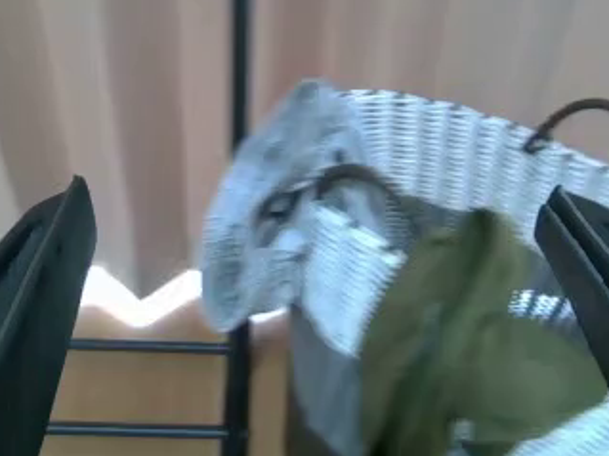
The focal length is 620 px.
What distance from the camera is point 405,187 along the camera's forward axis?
0.82 meters

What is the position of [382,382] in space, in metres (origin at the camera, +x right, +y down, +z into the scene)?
(0.057, 0.114, 0.460)

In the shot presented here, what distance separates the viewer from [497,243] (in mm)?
432

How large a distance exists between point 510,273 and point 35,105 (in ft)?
2.17

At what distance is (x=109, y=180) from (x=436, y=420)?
65.1 cm

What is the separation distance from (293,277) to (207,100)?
1.327 ft

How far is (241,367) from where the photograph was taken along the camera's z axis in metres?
0.89

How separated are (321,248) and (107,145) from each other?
49.1cm

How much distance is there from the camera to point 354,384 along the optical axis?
600 mm

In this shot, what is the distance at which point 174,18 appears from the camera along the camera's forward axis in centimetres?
78.9

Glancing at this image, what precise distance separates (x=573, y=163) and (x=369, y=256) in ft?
0.97

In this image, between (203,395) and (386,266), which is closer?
(386,266)

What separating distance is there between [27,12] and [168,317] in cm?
48.0

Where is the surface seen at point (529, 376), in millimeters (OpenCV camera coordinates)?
(148, 99, 415)

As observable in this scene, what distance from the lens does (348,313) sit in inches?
21.42

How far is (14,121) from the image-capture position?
82.1 centimetres

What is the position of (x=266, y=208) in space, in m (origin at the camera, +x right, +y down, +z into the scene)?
(-0.034, -0.016, 0.539)

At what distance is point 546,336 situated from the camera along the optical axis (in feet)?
1.41

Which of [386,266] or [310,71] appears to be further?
[310,71]

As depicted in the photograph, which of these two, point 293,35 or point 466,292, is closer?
point 466,292

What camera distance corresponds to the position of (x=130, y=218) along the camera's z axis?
0.95 m
